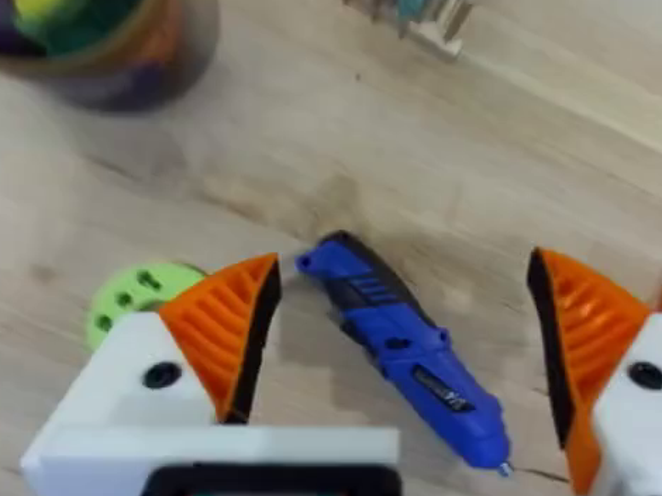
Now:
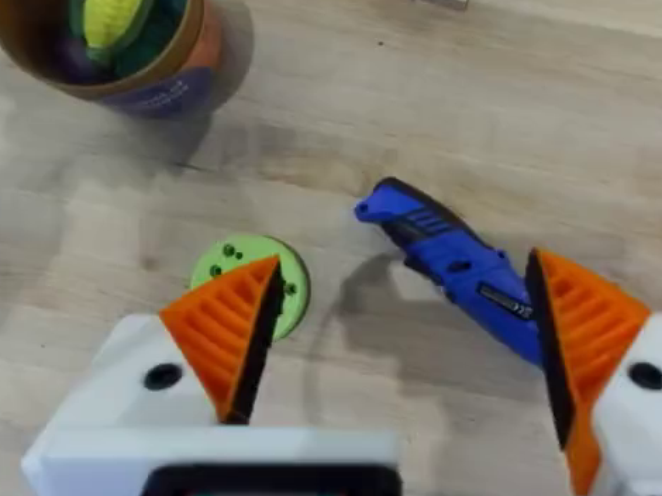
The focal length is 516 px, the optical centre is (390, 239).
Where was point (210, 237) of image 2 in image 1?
[125, 256]
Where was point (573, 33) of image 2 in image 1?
[553, 114]
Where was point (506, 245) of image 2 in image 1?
[450, 324]
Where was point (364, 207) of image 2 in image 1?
[306, 261]
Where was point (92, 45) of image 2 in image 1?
[20, 10]
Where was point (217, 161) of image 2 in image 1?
[150, 169]
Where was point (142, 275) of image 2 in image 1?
[33, 287]
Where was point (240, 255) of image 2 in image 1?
[158, 285]
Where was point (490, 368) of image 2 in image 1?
[410, 444]
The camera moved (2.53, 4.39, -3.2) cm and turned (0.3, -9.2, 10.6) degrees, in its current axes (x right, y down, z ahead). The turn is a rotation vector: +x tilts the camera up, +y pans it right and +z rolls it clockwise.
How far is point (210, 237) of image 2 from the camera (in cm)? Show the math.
Same point in image 1: (125, 256)
Lens distortion: small
Corrected for the turn = (125, 256) rotated by (-0.3, 9.2, -10.6) degrees = (229, 296)
Shift in y = 296 - 237 = 59 px
Pixels from centre = 296 - 239 = 57 px
Depth = (focal length * move down - pixels from centre * move ahead) / shift = (516 * 4.39 - 57 * (-3.2)) / 59 = (2265.24 - (-182.4)) / 59 = 2447.64 / 59 = 41.5 cm
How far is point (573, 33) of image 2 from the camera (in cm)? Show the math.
Same point in image 1: (553, 114)
Lens distortion: small
Corrected for the turn = (553, 114) rotated by (-0.3, 9.2, -10.6) degrees = (621, 72)
Shift in x = 621 - 573 = 48 px
Pixels from centre = 621 - 390 = 231 px
Depth = (focal length * move right - pixels from centre * move ahead) / shift = (516 * 2.53 - 231 * (-3.2)) / 48 = (1305.48 - (-739.2)) / 48 = 2044.68 / 48 = 42.6 cm
